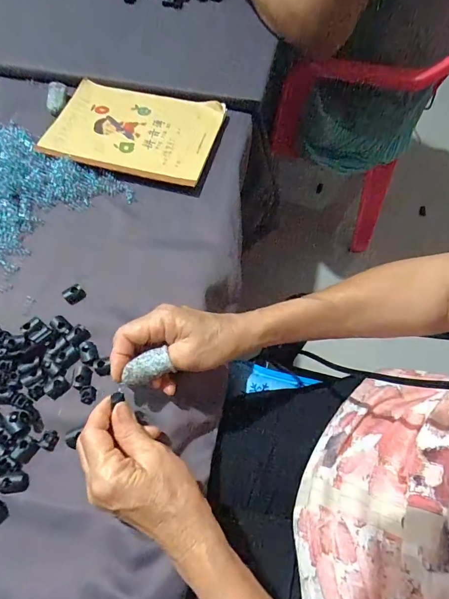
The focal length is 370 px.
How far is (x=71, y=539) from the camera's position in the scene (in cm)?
29.6

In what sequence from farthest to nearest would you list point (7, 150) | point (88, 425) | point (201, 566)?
point (7, 150)
point (88, 425)
point (201, 566)

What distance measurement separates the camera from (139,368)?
0.999ft

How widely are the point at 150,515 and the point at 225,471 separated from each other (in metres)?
0.159

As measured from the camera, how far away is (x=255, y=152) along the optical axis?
61.4 centimetres

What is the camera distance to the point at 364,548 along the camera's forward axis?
266 millimetres

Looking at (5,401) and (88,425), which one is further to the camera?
(5,401)

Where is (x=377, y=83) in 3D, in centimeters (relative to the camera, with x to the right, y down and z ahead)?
(25.3, -35.8, 61.5)

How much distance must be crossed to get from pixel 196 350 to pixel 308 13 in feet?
1.963

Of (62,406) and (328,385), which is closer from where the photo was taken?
(62,406)

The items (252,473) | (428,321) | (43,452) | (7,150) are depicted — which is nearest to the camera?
(43,452)

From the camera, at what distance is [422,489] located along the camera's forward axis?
0.249 meters

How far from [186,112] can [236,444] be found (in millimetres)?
426

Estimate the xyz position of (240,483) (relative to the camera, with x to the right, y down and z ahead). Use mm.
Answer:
(17, 197, 393)

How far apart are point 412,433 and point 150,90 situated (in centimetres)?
51.9

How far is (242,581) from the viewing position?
0.246 m

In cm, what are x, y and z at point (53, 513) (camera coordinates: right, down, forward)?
(-14.0, 17.5, 30.4)

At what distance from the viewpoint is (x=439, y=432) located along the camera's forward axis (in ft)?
0.905

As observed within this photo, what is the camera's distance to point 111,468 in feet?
0.841

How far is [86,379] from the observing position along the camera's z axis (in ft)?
1.146

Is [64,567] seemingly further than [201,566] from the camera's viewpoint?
Yes

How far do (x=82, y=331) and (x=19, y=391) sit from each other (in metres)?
0.076

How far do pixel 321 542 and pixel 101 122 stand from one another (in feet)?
1.761
